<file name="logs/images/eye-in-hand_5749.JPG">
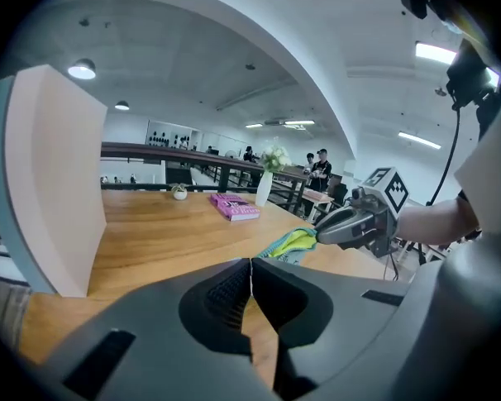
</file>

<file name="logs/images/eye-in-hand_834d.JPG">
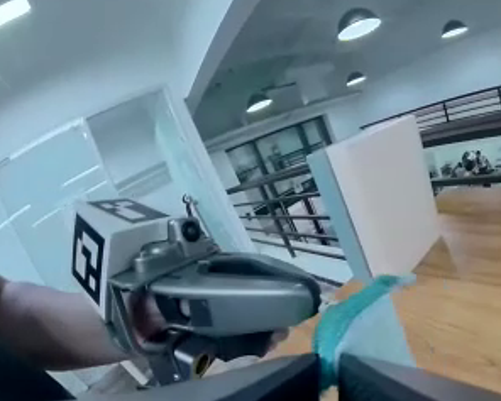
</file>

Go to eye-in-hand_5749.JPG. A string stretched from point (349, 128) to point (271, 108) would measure 2.92 m.
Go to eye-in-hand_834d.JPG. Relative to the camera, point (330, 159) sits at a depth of 0.44 m.
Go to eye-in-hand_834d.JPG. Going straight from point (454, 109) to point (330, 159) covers 5.90 m.
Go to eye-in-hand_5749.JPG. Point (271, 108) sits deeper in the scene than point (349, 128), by 1.79 m.
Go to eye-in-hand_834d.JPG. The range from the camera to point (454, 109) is 4.20 m.
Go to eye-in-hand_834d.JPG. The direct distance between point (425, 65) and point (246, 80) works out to 3.82 m.
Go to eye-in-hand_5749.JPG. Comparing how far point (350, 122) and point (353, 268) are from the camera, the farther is point (350, 122).
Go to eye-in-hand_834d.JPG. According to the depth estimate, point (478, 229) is 0.45 m from the camera.
